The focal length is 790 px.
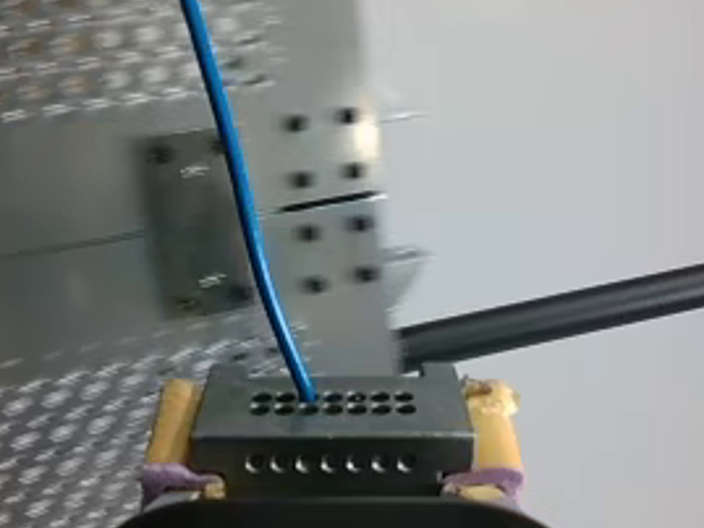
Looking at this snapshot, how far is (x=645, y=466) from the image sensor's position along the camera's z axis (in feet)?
1.843

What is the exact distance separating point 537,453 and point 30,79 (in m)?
0.389

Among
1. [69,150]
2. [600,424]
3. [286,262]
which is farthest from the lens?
[600,424]

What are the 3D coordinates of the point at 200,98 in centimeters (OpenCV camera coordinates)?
(-8.0, -8.7, 41.5)

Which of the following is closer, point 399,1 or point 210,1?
point 210,1

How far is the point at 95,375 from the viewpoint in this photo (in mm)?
425

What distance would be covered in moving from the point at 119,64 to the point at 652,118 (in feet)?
1.080

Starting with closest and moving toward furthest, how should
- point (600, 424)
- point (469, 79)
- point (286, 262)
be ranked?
point (286, 262)
point (469, 79)
point (600, 424)

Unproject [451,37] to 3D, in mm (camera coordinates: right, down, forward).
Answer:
(58, -132, 468)

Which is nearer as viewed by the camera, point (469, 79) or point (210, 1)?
point (210, 1)

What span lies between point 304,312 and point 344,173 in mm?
82

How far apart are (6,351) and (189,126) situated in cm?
15.4

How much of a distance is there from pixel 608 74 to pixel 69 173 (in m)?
0.326

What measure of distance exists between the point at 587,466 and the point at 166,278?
32.1 centimetres

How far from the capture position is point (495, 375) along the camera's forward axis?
52.0 centimetres

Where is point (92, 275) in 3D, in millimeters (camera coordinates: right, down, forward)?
(-138, 6, 416)

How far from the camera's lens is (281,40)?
1.381ft

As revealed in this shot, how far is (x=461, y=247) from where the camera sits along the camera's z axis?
1.642 feet

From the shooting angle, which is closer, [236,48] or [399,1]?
[236,48]

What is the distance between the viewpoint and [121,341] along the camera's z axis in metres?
0.426

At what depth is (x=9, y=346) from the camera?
16.20 inches

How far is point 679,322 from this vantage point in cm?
54.8

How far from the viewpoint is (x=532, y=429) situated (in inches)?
20.99
